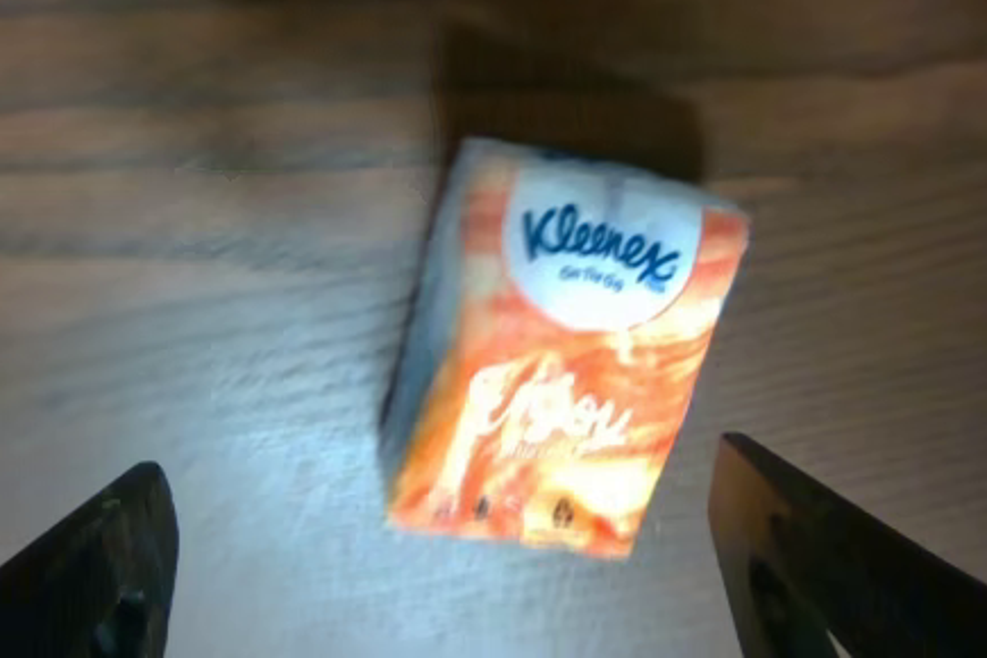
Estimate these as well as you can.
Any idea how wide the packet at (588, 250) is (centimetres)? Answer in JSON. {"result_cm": 5.3}
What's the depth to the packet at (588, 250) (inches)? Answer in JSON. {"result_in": 4.8}
